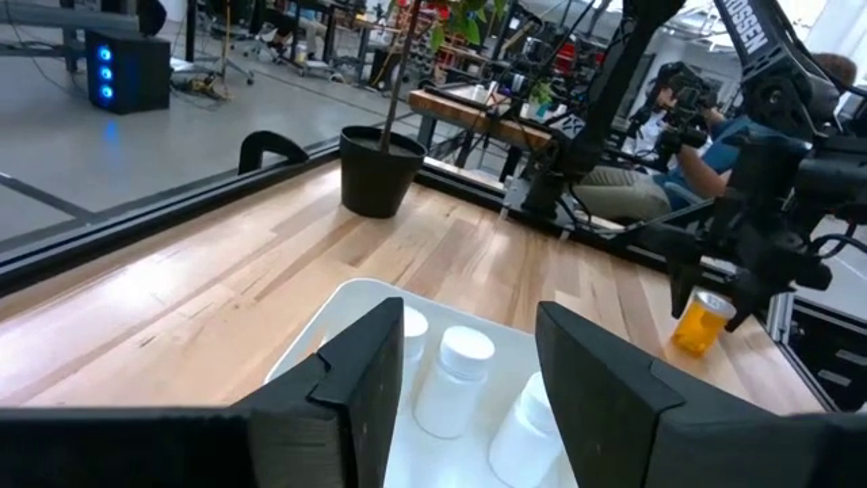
Query: Distance of the white bottle @ (x=455, y=378) from the lens? I need it in cm.
Result: 29.3 cm
Query: By how much should the gripper move forward to bring its tips level with the white translucent plastic basket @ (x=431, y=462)? I need it in cm.
Result: 12.8 cm
Query: Exercise: find the lateral displacement from the fingertips to the white translucent plastic basket. I need it in cm.
Result: left 1.4 cm
